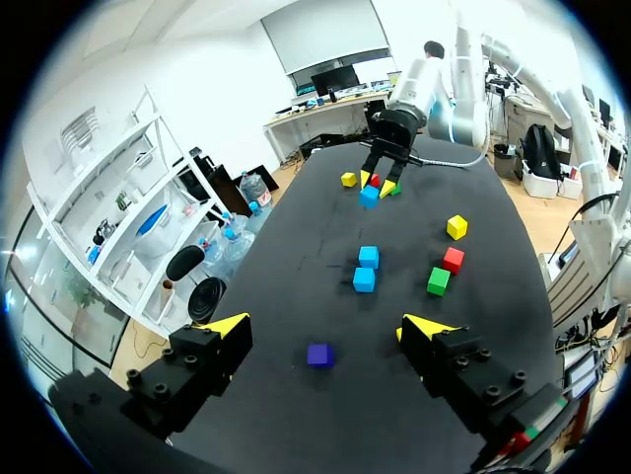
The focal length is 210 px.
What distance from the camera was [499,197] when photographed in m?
0.363

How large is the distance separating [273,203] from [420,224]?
2014mm

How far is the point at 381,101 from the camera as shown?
2.003 metres

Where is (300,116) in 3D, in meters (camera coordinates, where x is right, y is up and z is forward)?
(-0.324, 1.621, 2.329)

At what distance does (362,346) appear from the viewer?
281 millimetres

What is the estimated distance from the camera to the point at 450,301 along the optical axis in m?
0.274

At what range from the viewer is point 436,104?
35.1 centimetres

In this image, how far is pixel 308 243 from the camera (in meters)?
0.478

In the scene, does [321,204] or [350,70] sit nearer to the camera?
[321,204]

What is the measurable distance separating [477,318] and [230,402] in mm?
435

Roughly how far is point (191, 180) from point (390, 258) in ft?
6.311

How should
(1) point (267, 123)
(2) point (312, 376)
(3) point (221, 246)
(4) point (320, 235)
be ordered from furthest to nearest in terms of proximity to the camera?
1. (1) point (267, 123)
2. (3) point (221, 246)
3. (4) point (320, 235)
4. (2) point (312, 376)

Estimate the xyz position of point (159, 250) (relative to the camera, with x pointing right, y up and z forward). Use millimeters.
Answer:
(-1179, -64, 1128)

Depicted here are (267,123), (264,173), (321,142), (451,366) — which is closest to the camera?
(451,366)

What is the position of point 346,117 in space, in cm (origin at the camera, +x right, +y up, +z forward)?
(34.0, 198.3, 288.4)

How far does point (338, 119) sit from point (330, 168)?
2.811m

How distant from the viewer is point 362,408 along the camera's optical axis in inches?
8.36

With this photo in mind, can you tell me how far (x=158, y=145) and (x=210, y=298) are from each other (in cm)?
141.2

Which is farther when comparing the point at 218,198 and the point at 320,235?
the point at 218,198

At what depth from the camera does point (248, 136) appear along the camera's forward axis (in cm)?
242.3

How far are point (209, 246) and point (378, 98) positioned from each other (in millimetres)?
2296

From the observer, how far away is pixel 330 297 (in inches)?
14.15

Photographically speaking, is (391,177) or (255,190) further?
(255,190)
